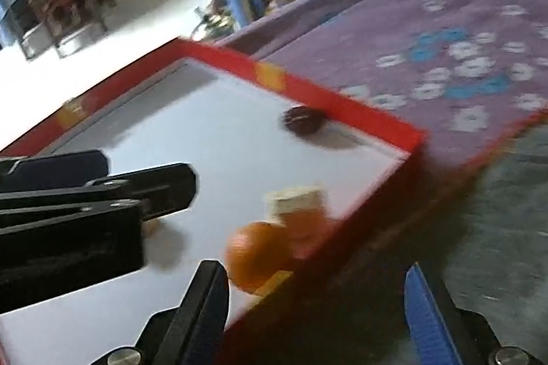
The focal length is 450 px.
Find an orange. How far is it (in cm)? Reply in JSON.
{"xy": [259, 248], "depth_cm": 18.9}
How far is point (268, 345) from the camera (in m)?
0.189
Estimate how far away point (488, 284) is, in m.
0.189
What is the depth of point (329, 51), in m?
0.380
